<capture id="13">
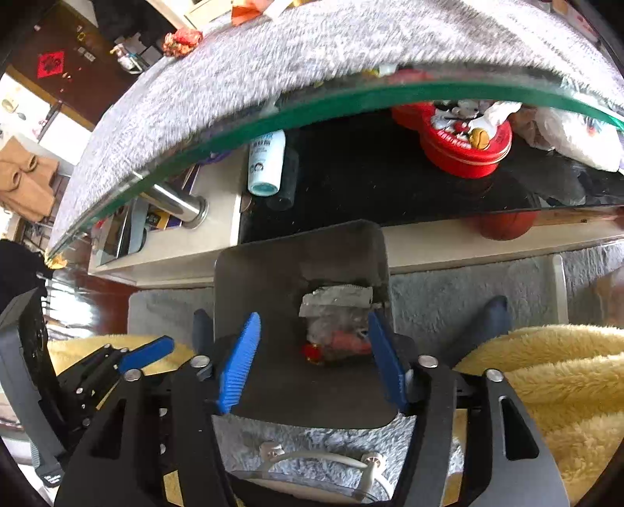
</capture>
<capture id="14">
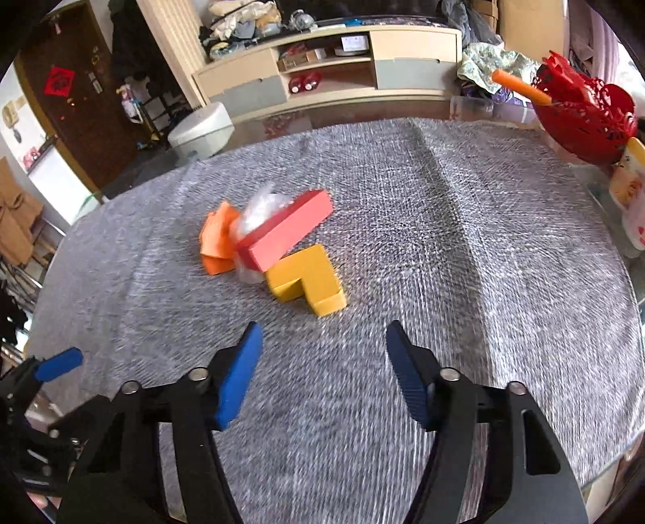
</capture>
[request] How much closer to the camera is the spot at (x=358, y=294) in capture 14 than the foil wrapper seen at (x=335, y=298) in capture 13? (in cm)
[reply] 5.3 centimeters
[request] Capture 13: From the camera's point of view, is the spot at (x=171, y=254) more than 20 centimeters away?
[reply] Yep
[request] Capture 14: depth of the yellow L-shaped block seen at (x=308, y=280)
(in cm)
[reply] 14.7 centimeters
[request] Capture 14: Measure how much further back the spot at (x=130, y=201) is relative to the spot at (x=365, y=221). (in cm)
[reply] 13.5 centimeters
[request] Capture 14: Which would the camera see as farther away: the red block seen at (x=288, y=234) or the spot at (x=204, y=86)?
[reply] The spot at (x=204, y=86)
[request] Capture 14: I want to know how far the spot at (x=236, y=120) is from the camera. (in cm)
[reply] 126.4 centimeters
